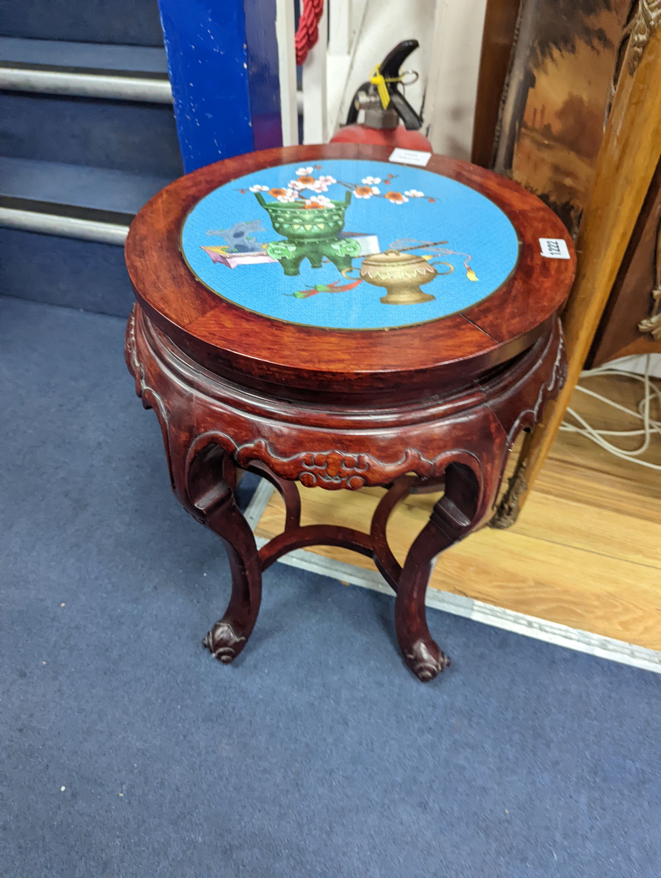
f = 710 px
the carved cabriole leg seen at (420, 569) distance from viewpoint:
801 mm
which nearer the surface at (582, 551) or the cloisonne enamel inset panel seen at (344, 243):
The cloisonne enamel inset panel seen at (344, 243)
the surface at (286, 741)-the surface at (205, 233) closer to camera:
The surface at (205, 233)
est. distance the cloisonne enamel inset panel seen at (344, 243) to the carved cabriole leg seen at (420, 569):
364 mm
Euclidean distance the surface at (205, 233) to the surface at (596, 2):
464 mm
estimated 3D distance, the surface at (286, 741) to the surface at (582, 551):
508 mm
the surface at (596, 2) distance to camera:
726 mm
